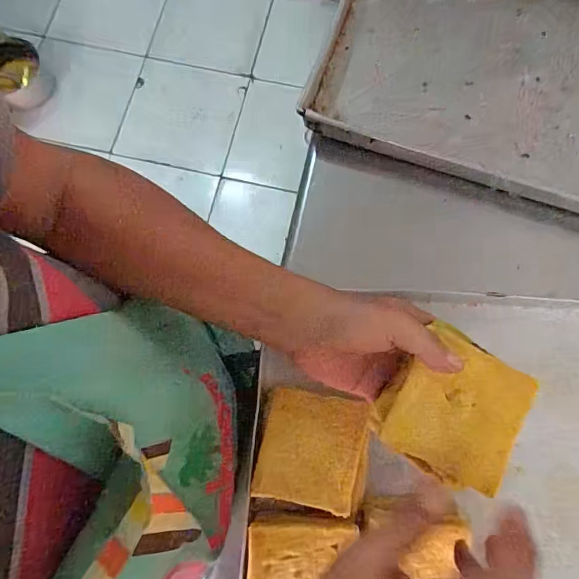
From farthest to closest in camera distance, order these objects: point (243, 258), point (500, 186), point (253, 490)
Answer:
point (500, 186)
point (253, 490)
point (243, 258)

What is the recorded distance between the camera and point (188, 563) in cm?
31.5

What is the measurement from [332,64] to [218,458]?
43.7 centimetres

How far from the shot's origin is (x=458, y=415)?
308mm

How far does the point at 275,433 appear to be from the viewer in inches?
15.49

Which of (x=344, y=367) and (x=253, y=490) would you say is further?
(x=253, y=490)

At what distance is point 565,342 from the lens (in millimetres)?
405

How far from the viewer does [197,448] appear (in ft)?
1.061

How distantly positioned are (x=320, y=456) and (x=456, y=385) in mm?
147

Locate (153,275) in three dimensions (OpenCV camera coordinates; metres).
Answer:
(-0.097, -0.011, 0.310)

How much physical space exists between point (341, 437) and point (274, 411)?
65 mm

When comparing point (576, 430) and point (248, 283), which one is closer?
point (248, 283)

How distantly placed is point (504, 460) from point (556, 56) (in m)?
0.478

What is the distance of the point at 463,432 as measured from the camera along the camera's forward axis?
30.5 cm

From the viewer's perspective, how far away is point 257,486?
38.6 centimetres

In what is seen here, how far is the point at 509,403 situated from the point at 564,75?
42.2 cm

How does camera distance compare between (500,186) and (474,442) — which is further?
(500,186)

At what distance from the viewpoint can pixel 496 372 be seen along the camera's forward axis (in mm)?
304

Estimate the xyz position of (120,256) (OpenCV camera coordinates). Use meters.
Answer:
(-0.116, -0.024, 0.301)

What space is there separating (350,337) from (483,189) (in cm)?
26.4

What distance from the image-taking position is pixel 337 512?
374 millimetres

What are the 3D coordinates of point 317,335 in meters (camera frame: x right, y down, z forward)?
(0.022, 0.034, 0.313)

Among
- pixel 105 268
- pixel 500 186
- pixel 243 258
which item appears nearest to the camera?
pixel 105 268
